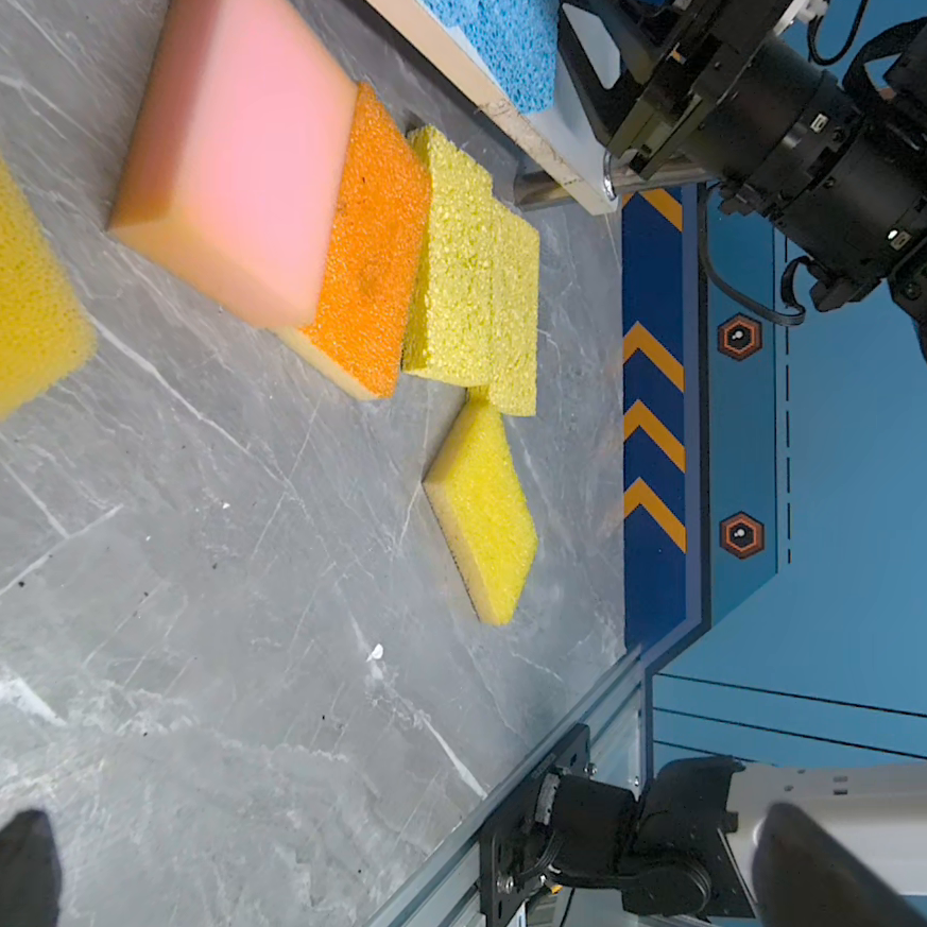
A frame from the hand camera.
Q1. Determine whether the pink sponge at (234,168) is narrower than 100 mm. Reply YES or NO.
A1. YES

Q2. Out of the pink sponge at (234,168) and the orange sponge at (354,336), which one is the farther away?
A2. orange sponge

